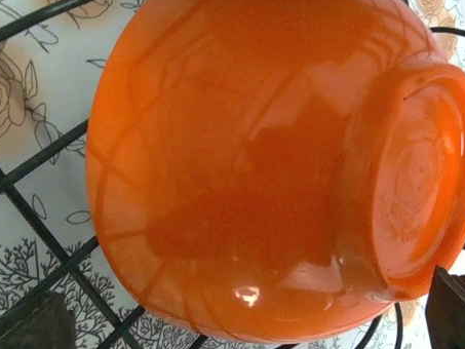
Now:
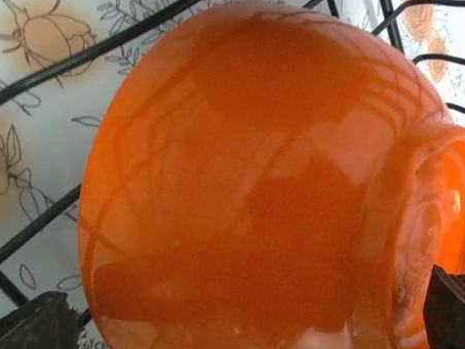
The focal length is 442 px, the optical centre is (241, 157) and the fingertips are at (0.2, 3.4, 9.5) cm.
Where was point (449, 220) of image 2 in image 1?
[439, 160]
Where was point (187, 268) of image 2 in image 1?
[190, 200]
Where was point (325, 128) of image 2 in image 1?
[327, 67]
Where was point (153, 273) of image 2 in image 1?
[160, 205]
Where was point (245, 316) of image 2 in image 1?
[244, 248]
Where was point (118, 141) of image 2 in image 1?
[131, 74]
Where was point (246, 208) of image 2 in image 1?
[247, 144]
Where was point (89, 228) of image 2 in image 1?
[103, 158]
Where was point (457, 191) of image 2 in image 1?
[448, 130]
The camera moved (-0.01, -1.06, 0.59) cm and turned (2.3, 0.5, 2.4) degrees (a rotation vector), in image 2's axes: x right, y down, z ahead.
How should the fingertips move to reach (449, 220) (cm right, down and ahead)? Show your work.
Match in image 1: (439, 160)
Lens distortion: small
Without the rotation = (439, 160) rotated by (-2.3, -0.5, -2.4) degrees = (435, 170)
Disparity in y = 170 - 220 = -50 px
Pixels from centre = 170 - 157 = 13 px
Depth = (focal length * move down - pixels from centre * move ahead) / disparity = (442 * (-1.06) - 13 * 0.59) / (-50) = (-468.52 - 7.67) / (-50) = -476.19 / (-50) = 9.5 cm
Right of the camera = (x - centre x) * depth / focal length = (449 - 241) * 9.5 / 442 = 4.5 cm
Down from the camera = (y - centre y) * depth / focal length = (220 - 157) * 9.5 / 442 = 1.4 cm
From the fingertips = (right, down, depth) - fingertips = (4.5, 1.4, 9.5) - (0.2, 3.4, 9.5) = (4.3, -2.0, 0.0) cm
Between the fingers? maybe
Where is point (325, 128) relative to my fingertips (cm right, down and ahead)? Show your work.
Match in image 1: (327, 67)
Lens distortion: small
Without the rotation = (327, 67) rotated by (-2.3, -0.5, -2.4) degrees = (319, 82)
Disparity in y = 82 - 128 = -46 px
Pixels from centre = 82 - 157 = -75 px
Depth = (focal length * move down - pixels from centre * move ahead) / disparity = (442 * (-1.06) - (-75) * 0.59) / (-46) = (-468.52 - (-44.25)) / (-46) = -424.27 / (-46) = 9.2 cm
Right of the camera = (x - centre x) * depth / focal length = (325 - 241) * 9.2 / 442 = 1.7 cm
Down from the camera = (y - centre y) * depth / focal length = (128 - 157) * 9.2 / 442 = -0.6 cm
From the fingertips = (right, down, depth) - fingertips = (1.7, -0.6, 9.2) - (0.2, 3.4, 9.5) = (1.5, -4.0, -0.3) cm
Between the fingers? no
